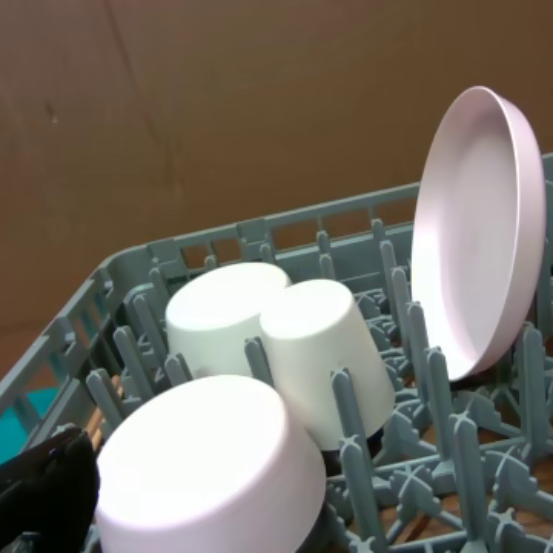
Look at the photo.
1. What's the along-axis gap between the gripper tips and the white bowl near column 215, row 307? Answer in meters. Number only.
0.247
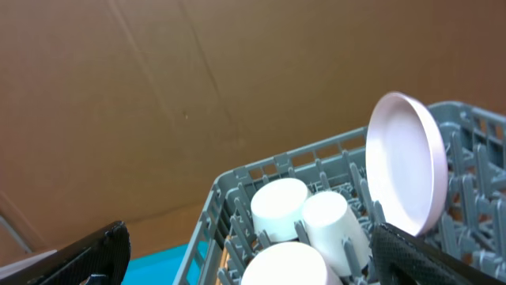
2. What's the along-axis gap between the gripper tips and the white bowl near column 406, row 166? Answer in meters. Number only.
0.225
